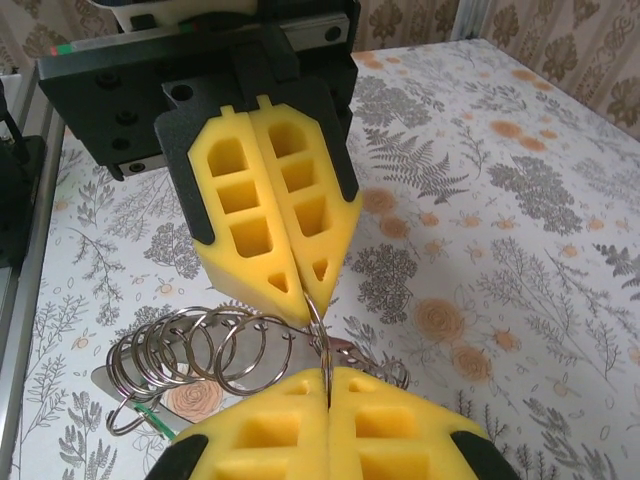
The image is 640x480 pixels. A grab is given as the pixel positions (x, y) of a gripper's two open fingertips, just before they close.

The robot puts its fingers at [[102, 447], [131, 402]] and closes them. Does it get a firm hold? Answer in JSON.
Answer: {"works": true}

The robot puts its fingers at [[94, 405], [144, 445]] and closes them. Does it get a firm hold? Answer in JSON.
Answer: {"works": false, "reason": "blocked"}

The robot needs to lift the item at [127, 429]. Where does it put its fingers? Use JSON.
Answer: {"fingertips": [[82, 452], [151, 399]]}

